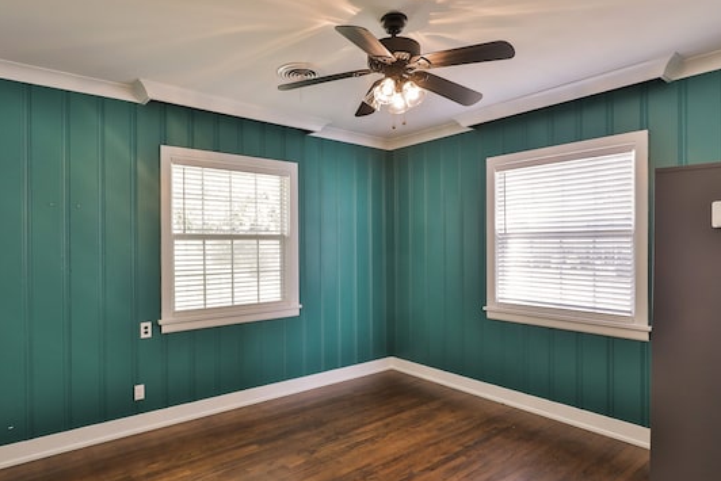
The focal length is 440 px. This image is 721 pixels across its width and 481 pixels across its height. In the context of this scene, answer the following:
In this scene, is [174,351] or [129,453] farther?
[174,351]

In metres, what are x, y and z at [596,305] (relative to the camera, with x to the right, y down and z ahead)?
(1.78, 0.49, 3.44)

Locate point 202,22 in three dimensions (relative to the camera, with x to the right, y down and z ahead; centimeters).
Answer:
(-85, -117, 236)

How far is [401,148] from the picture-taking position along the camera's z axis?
16.5 feet

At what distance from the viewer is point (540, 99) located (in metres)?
3.60

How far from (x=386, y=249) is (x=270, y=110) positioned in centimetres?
209

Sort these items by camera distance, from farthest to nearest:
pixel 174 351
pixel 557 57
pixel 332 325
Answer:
pixel 332 325 → pixel 174 351 → pixel 557 57

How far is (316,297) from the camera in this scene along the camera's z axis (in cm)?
449

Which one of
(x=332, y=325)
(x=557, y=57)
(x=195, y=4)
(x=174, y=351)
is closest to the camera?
(x=195, y=4)

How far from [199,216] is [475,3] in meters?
2.56

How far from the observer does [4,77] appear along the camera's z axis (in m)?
2.81

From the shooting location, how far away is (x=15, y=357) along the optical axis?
2843mm

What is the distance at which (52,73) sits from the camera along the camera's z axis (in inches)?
116

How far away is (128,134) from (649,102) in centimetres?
380

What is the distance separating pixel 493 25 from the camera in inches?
96.9

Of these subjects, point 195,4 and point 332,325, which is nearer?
point 195,4

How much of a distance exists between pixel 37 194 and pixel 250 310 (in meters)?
1.82

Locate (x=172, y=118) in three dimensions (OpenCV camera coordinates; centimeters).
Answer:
(-151, -98, 352)

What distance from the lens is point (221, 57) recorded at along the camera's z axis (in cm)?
282

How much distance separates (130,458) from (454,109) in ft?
12.1

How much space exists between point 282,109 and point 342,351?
2.52m

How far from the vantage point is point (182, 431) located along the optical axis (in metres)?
3.36
